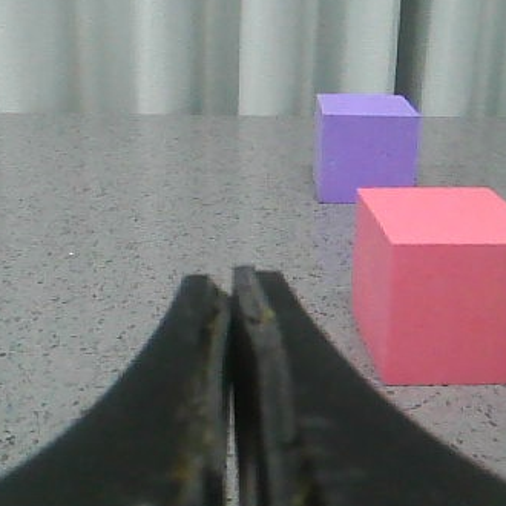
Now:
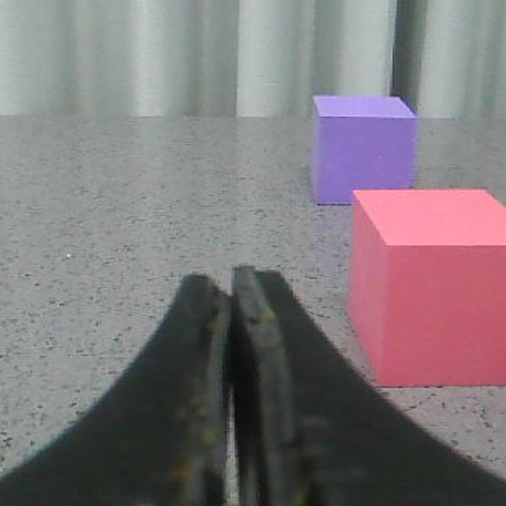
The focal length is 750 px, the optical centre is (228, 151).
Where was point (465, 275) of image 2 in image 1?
[470, 273]
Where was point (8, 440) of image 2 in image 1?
[11, 438]
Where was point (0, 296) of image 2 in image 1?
[3, 294]
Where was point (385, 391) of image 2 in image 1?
[390, 390]
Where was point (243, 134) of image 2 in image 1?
[245, 132]
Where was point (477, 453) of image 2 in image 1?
[482, 452]
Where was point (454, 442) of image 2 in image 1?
[459, 441]
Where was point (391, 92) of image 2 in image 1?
[395, 91]
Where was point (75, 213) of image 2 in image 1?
[78, 212]
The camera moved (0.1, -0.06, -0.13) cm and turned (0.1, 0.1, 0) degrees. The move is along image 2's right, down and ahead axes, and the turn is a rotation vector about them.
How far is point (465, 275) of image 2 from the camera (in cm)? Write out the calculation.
Same point in image 1: (470, 273)
Lens distortion: small
With the camera's turn undone = (470, 273) rotated by (-0.1, -0.1, 0) degrees = (469, 274)
Parallax in x = 469 - 465 = 4 px, too small to triangulate
Estimated depth ≈ 28.3 cm
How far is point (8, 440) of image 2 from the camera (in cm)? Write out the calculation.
Same point in image 1: (11, 438)
Lens distortion: small
With the camera's turn undone = (11, 438) rotated by (-0.1, -0.1, 0) degrees = (9, 440)
Parallax in x = 9 - 8 = 1 px, too small to triangulate
Estimated depth ≈ 26.3 cm
